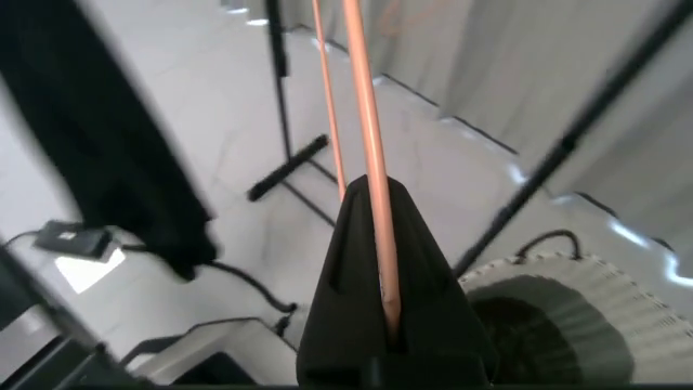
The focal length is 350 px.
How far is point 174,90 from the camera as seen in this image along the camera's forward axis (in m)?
1.568

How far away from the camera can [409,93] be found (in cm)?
162.7

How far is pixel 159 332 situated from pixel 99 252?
34.4 cm

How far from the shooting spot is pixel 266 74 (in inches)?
64.99

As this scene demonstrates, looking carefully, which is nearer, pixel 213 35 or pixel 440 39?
pixel 440 39

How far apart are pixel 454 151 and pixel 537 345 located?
77.9 cm

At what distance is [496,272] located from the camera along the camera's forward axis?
758 millimetres

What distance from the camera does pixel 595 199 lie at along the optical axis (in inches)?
52.73

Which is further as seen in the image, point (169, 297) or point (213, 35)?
point (213, 35)

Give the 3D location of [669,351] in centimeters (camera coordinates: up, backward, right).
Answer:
(-32.2, -71.7, 67.2)

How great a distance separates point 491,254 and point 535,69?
2.131 ft

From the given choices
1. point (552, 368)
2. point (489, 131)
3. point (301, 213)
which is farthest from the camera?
point (489, 131)

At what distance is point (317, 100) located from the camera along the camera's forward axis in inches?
62.31

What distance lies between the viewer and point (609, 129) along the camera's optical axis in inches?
42.36

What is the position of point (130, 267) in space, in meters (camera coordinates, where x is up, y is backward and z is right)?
(-0.232, -1.129, -0.695)

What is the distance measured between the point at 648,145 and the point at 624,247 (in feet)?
1.323

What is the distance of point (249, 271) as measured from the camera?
3.794 feet

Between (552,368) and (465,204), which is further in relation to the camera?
(465,204)

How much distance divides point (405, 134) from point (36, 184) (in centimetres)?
142.2

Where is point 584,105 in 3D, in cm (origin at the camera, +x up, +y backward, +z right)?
(29.0, -111.9, 77.3)

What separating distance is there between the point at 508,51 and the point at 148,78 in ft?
4.999

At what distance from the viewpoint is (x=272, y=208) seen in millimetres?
1283

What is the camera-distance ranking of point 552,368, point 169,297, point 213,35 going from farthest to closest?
point 213,35
point 169,297
point 552,368
